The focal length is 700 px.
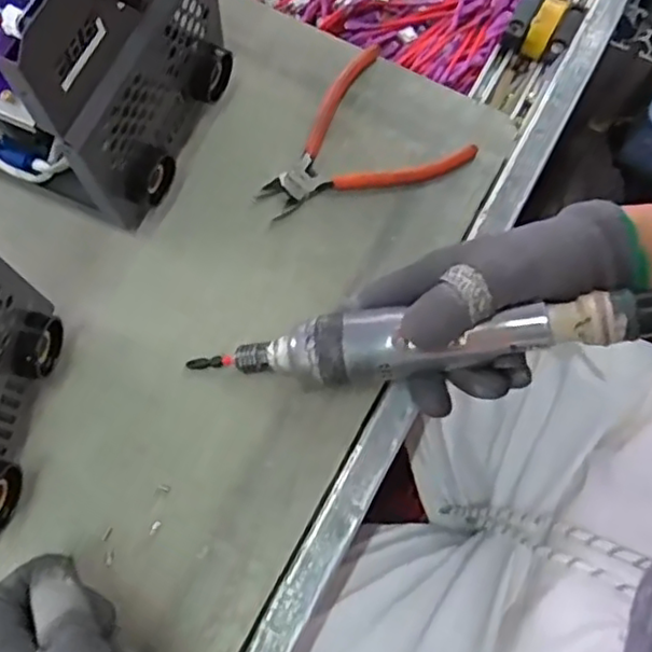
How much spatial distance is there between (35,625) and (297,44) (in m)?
0.41

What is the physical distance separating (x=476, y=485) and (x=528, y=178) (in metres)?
0.24

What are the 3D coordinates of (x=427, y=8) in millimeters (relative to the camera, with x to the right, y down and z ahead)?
(85, -271, 577)

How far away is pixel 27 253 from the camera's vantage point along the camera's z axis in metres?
0.47

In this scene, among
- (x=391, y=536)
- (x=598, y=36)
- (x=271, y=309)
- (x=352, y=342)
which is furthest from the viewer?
(x=391, y=536)

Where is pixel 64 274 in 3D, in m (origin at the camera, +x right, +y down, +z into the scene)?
(-0.178, -0.036, 0.462)

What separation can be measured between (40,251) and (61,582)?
0.22 m

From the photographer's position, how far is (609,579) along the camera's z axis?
0.41 meters

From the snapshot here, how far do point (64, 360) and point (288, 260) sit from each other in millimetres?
159

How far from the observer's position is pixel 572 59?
498mm

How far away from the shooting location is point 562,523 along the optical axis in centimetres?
44.8

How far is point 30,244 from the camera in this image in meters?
0.47

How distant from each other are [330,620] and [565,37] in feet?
1.52

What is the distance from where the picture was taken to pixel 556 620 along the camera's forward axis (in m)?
0.42

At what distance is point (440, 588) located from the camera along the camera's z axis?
50.0 centimetres

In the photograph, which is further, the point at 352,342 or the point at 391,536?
the point at 391,536

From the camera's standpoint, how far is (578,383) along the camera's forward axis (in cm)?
54.1

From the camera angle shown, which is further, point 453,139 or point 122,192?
point 453,139

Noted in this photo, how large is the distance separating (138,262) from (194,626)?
0.23m

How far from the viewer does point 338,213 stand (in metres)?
0.47

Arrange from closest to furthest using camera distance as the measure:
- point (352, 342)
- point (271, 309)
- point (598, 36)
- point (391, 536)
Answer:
point (352, 342), point (271, 309), point (598, 36), point (391, 536)

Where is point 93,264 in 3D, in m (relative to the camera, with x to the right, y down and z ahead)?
(-0.160, -0.043, 0.467)
